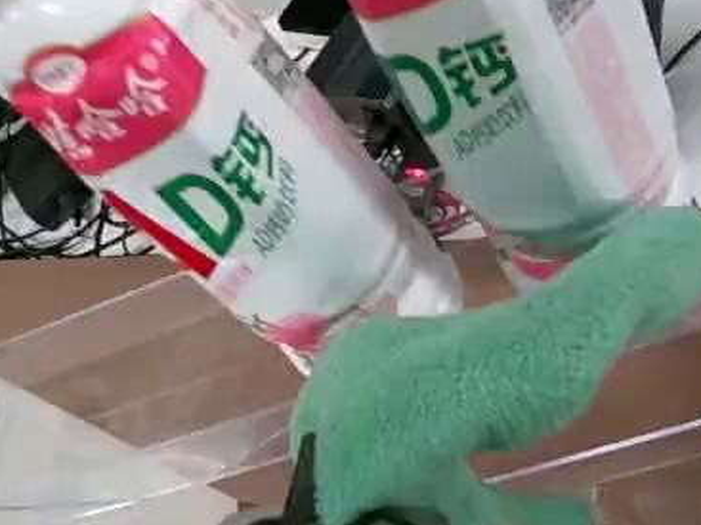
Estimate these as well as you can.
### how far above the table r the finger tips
The tips are 27.0 cm up.

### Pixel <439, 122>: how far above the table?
Its height is 29.2 cm.

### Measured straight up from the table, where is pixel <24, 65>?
It's 35.0 cm up.

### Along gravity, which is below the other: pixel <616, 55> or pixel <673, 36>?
Pixel <673, 36> is lower.

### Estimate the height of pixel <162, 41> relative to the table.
It's 33.9 cm up.

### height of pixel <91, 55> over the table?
Its height is 34.6 cm.

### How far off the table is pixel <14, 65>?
It's 35.1 cm up.

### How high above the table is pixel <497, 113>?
Its height is 29.3 cm.

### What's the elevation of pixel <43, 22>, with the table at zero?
It's 35.5 cm up.

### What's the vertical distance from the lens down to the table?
The camera is at 40.6 cm.

